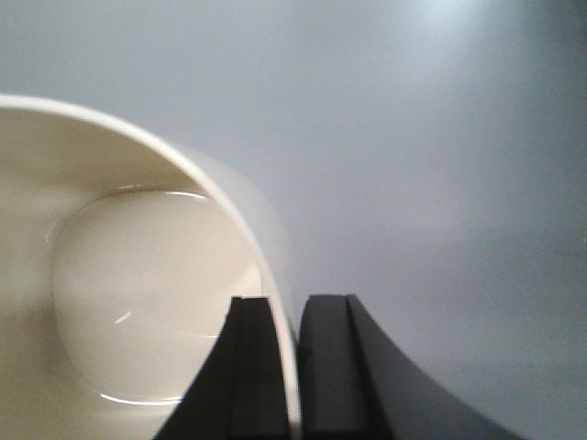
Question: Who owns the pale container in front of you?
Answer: I can't tell from the photo.

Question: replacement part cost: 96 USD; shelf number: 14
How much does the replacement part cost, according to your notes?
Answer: 96 USD

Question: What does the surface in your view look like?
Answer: It's a plain, smooth grey surface with a soft sheen.

Question: What is the depth value of the white bin at (120, 292)?
Answer: 16.8 centimetres.

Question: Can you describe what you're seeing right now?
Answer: I see the inside of a cream-coloured, round-rimmed container on the left, with dark gripper fingers at the bottom and a grey surface behind.

